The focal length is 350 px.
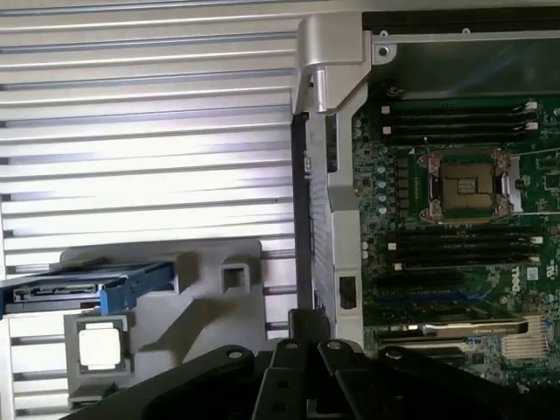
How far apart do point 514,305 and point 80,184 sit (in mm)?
484

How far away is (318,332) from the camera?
0.427 feet

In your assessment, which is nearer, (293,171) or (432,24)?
(432,24)

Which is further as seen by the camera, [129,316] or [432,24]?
[129,316]

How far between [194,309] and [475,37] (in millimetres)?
325

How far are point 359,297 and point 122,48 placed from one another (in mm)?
358

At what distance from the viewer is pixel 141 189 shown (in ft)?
1.22

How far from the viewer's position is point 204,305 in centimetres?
37.5

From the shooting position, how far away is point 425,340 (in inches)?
14.03

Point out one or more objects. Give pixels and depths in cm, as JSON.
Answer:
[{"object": "disk", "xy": [74, 293], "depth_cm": 22.4}]

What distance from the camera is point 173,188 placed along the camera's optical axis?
14.70 inches

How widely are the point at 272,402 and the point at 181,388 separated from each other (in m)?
0.02

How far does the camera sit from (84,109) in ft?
1.22

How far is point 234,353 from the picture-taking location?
103 millimetres

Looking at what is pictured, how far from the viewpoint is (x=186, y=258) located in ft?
1.20

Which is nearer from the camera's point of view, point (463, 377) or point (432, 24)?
point (463, 377)

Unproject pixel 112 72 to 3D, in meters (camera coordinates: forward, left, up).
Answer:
(0.371, 0.182, 0.154)

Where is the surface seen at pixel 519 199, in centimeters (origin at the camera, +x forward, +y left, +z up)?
(34.3, -24.1, 1.5)
